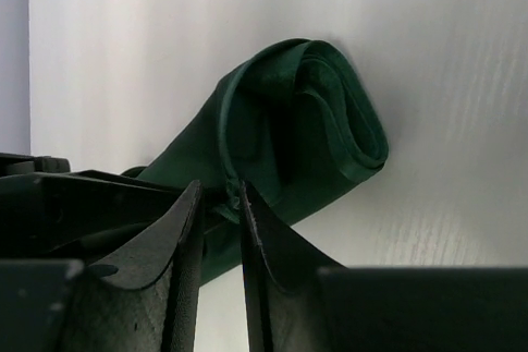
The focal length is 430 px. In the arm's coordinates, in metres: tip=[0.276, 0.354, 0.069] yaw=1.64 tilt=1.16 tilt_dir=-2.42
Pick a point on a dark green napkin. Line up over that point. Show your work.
Dark green napkin: pixel (289, 123)
Spot straight below the gripper: (219, 193)
Gap right in the image ≈ -0.003 m
Gap up in the image ≈ 0.024 m
Image right, in the arm's axes = (cos(yaw), sin(yaw)) = (cos(1.64), sin(1.64)) = (-0.069, 0.998)
Image up, in the arm's axes = (-sin(yaw), cos(yaw)) = (-0.998, -0.069)
Move = gap right · image right + gap up · image up = -0.003 · (-0.069, 0.998) + 0.024 · (-0.998, -0.069) = (-0.024, -0.005) m
New position = tip + move = (0.276, 0.354) + (-0.024, -0.005) = (0.252, 0.349) m
Length of the move = √((-0.024)² + (-0.005)²) = 0.025 m
Lined up before the move (within 0.02 m)? 0.025 ≥ 0.02, so no
